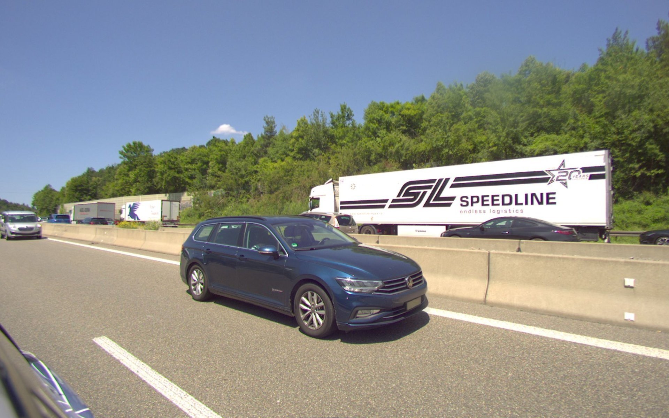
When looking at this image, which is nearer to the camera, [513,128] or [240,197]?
[513,128]

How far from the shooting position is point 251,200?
59975 mm

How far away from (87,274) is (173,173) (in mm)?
67184

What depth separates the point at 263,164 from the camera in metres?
59.1

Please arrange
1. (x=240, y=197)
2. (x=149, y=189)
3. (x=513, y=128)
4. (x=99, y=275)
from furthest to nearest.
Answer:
(x=149, y=189) > (x=240, y=197) > (x=513, y=128) > (x=99, y=275)

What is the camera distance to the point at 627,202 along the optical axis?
514 inches

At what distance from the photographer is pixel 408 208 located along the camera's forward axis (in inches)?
747

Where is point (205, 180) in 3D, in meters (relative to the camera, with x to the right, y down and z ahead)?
(-27.00, -5.75, 75.67)

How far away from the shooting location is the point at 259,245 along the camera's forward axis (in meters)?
5.27

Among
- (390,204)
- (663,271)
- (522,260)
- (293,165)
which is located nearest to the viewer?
(663,271)

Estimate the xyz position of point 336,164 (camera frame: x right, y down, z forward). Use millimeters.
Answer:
(975, -5932, 49365)

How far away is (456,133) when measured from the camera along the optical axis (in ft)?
124

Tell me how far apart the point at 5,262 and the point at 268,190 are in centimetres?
4633

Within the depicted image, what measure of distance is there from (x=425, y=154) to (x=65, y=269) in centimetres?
3753

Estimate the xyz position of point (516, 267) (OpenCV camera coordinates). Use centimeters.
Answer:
(285, 89, 530)

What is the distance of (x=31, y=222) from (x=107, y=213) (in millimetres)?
33982

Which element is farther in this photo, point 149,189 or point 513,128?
point 149,189

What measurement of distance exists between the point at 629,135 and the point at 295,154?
143 feet

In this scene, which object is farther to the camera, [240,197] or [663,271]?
[240,197]

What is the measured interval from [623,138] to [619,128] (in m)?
0.88

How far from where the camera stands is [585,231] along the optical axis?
1102 centimetres

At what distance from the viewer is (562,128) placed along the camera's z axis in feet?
92.7

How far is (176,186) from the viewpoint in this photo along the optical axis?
242ft
